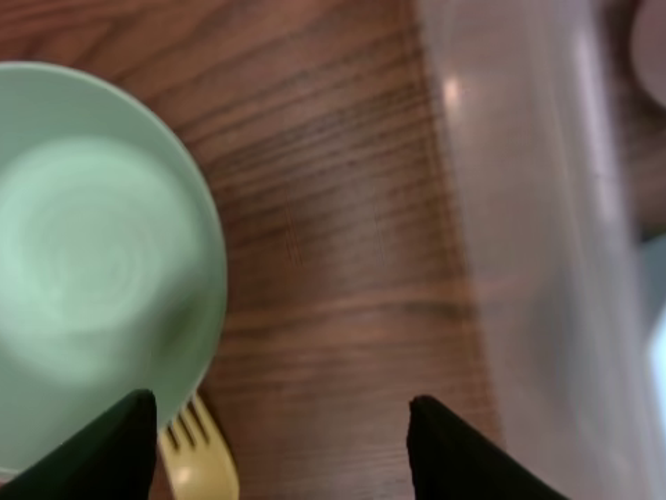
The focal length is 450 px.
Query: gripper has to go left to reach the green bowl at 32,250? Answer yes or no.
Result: yes
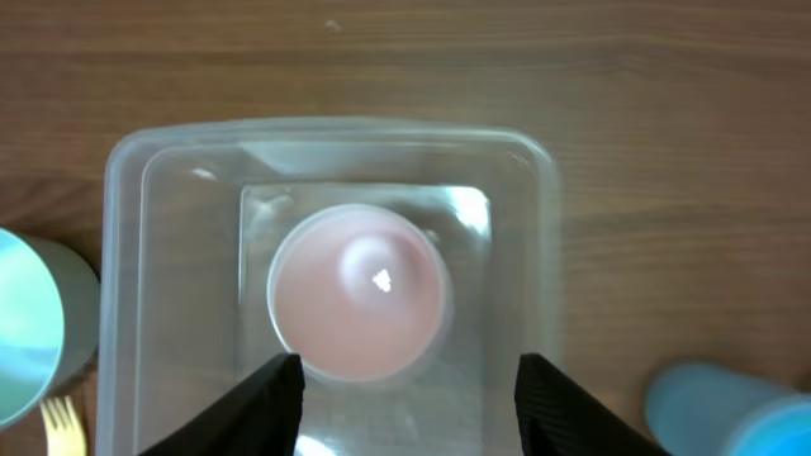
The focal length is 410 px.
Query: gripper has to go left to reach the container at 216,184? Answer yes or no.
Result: yes
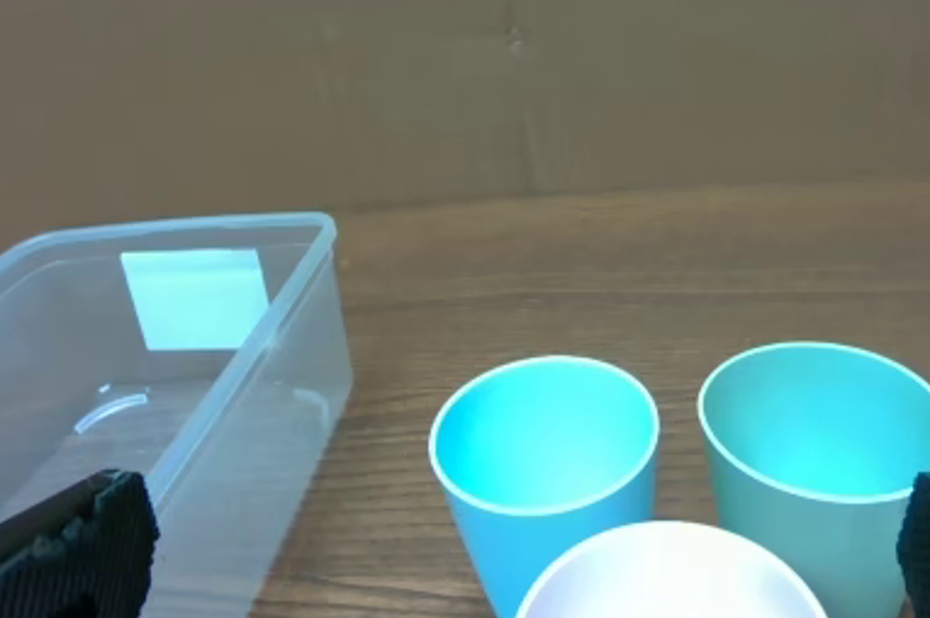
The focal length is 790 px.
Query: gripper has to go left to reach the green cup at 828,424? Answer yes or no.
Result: no
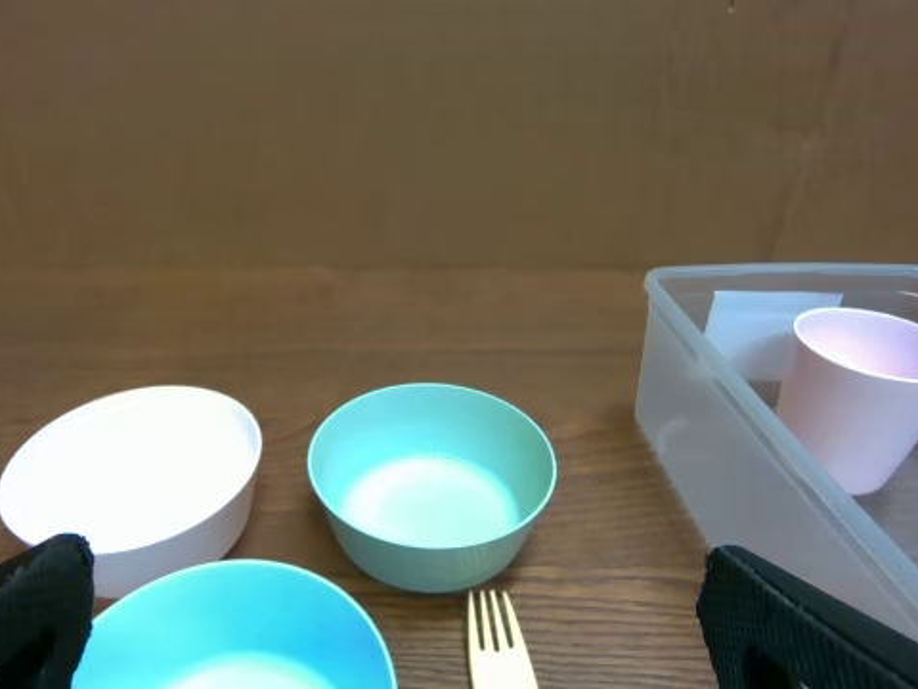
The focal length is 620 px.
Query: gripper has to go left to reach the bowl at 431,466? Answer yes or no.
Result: no
